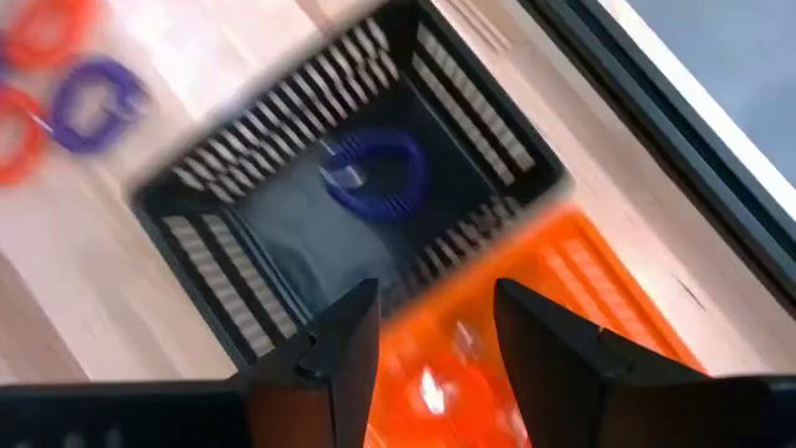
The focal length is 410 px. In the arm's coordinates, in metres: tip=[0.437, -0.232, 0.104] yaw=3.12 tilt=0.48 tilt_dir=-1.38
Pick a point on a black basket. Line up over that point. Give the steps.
Black basket: at (266, 248)
Going straight down, the gripper lands at: (445, 287)
Gap right in the picture ≈ -0.096 m
Gap up in the picture ≈ 0.018 m
Picture right, in the arm's axes = (cos(yaw), sin(yaw)) = (cos(3.12), sin(3.12)) = (-1.000, 0.022)
Picture up, in the arm's axes = (-sin(yaw), cos(yaw)) = (-0.022, -1.000)
Move = gap right × picture right + gap up × picture up = -0.096 × (-1.000, 0.022) + 0.018 × (-0.022, -1.000) = (0.096, -0.020) m
Target = tip + move = (0.437, -0.232) + (0.096, -0.020) = (0.533, -0.252) m
Length of the move = √(0.096² + (-0.020)²) = 0.098 m
Lined up already (within 0.02 m)? 0.098 ≥ 0.02, so no
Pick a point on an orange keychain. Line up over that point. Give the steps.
Orange keychain: at (26, 44)
Going straight down, the gripper lands at: (445, 287)
Gap right in the picture ≈ -0.244 m
Gap up in the picture ≈ 0.137 m
Picture right, in the arm's axes = (cos(yaw), sin(yaw)) = (cos(3.12), sin(3.12)) = (-1.000, 0.022)
Picture up, in the arm's axes = (-sin(yaw), cos(yaw)) = (-0.022, -1.000)
Move = gap right × picture right + gap up × picture up = -0.244 × (-1.000, 0.022) + 0.137 × (-0.022, -1.000) = (0.241, -0.142) m
Target = tip + move = (0.437, -0.232) + (0.241, -0.142) = (0.678, -0.374) m
Length of the move = √(0.241² + (-0.142)²) = 0.280 m
Lined up already (within 0.02 m)? 0.280 ≥ 0.02, so no
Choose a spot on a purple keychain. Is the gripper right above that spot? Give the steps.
Purple keychain: at (101, 69)
Going straight down, the gripper lands at: (445, 287)
Gap right in the picture ≈ -0.195 m
Gap up in the picture ≈ 0.119 m
Picture right, in the arm's axes = (cos(yaw), sin(yaw)) = (cos(3.12), sin(3.12)) = (-1.000, 0.022)
Picture up, in the arm's axes = (-sin(yaw), cos(yaw)) = (-0.022, -1.000)
Move = gap right × picture right + gap up × picture up = -0.195 × (-1.000, 0.022) + 0.119 × (-0.022, -1.000) = (0.192, -0.123) m
Target = tip + move = (0.437, -0.232) + (0.192, -0.123) = (0.629, -0.355) m
Length of the move = √(0.192² + (-0.123)²) = 0.228 m
Lined up (within 0.02 m)? 0.228 ≥ 0.02, so no
